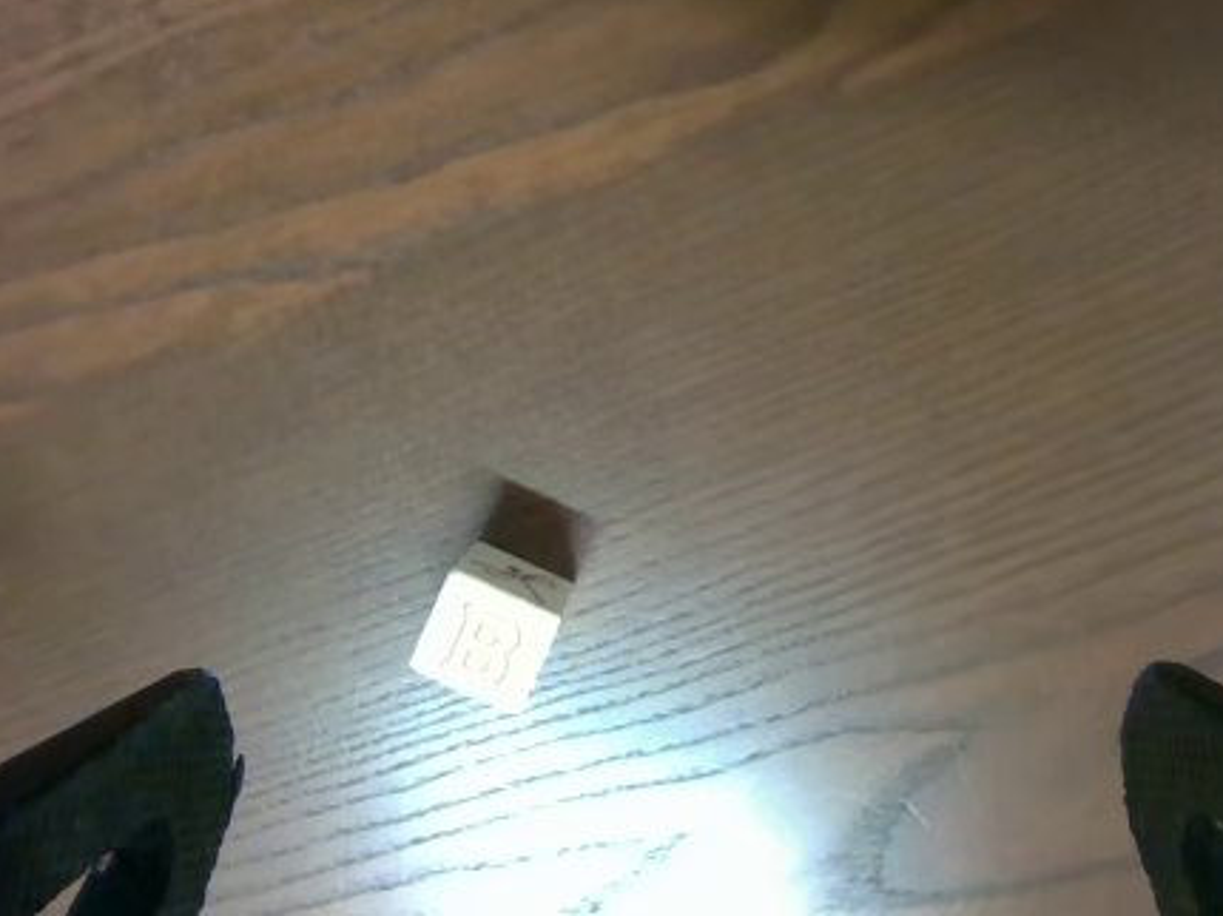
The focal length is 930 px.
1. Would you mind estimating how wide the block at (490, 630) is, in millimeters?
Approximately 31 mm.
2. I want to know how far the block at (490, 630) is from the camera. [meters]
Roughly 0.231 m from the viewpoint.
